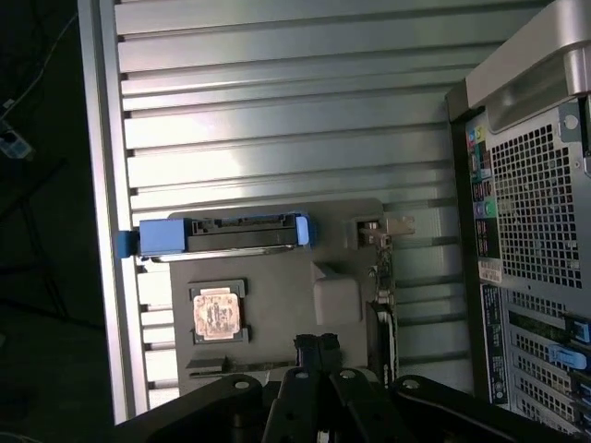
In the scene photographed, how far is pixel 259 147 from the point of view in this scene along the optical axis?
370mm

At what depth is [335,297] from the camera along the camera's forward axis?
8.89 inches

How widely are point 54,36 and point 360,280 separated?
1.408 metres

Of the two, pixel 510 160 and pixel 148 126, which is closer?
pixel 510 160

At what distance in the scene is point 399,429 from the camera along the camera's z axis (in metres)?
0.076

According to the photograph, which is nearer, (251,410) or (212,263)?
(251,410)

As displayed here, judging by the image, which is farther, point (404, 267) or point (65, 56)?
point (65, 56)

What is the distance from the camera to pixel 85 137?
1.199m

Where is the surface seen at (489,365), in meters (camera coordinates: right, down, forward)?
(0.191, 0.136, 0.352)

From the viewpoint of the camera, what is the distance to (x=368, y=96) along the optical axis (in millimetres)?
373

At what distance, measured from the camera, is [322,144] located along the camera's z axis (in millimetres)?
371

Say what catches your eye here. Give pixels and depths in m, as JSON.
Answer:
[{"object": "CPU", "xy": [218, 313], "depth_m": 0.346}]

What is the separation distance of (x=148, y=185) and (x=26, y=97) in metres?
1.193

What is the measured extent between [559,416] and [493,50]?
1.123 ft

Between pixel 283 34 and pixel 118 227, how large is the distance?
10.25 inches

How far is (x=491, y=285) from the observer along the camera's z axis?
0.349m

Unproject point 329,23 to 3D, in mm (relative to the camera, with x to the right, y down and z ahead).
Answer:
(36, -209, 372)

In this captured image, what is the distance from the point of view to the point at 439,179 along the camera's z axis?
372 mm
